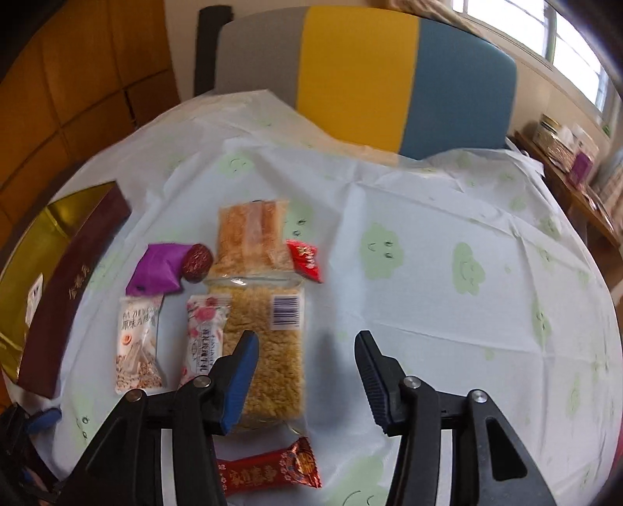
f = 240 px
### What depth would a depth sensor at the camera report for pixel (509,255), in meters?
0.220m

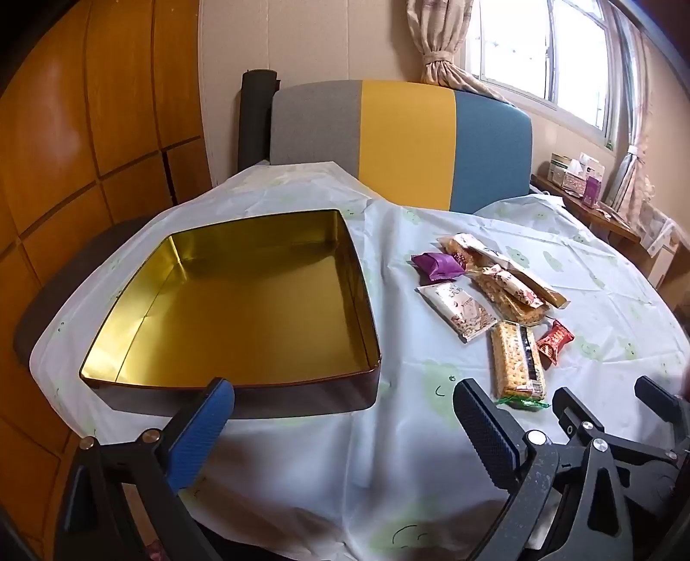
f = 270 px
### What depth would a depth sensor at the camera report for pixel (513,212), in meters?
0.823m

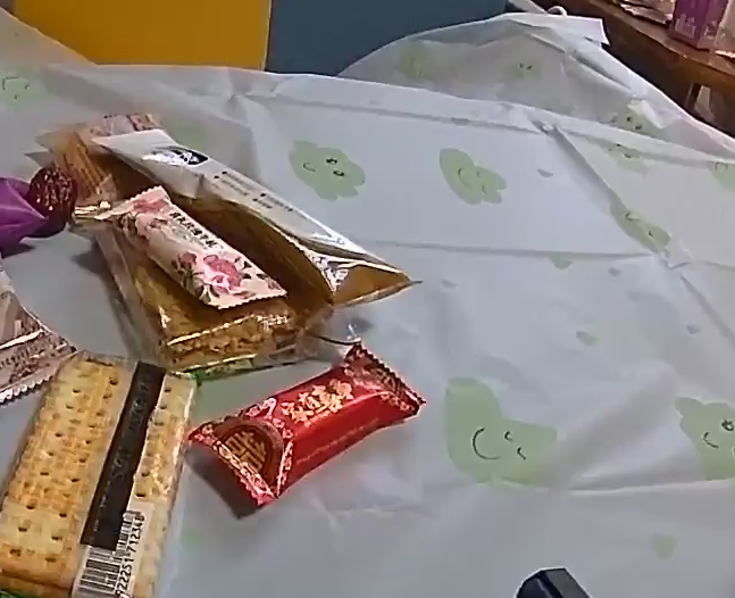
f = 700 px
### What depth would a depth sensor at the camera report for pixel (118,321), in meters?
0.263m

